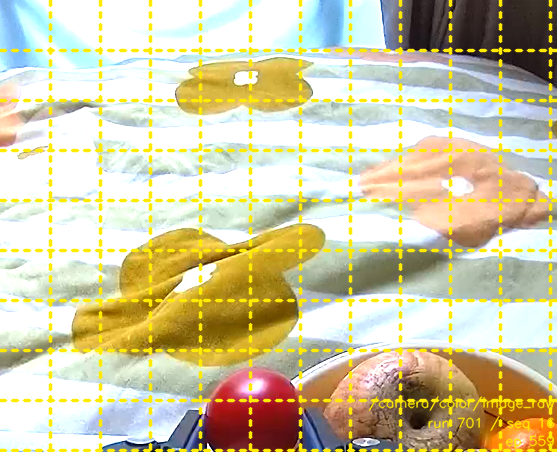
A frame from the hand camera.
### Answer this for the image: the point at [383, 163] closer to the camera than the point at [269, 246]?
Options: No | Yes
No

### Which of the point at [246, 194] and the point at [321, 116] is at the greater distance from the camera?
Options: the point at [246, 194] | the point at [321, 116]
the point at [321, 116]

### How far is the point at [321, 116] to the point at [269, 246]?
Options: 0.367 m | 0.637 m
0.367 m

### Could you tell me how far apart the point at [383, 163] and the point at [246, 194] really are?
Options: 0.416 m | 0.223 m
0.223 m

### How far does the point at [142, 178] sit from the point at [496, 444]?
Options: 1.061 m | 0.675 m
0.675 m

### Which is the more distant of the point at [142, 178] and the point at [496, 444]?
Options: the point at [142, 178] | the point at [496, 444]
the point at [142, 178]

